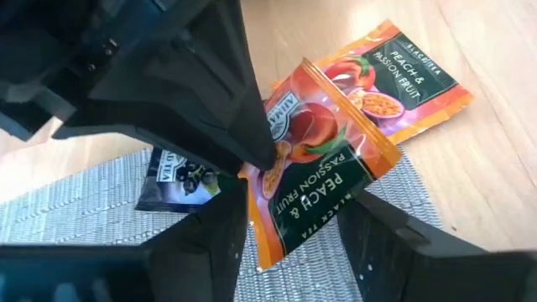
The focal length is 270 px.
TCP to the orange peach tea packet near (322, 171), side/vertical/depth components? In gripper coordinates, the offset from the fingertips to the orange peach tea packet near (322, 171) is 10 mm to the right, 13 mm up and 4 mm back.
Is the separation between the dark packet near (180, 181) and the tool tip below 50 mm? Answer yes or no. No
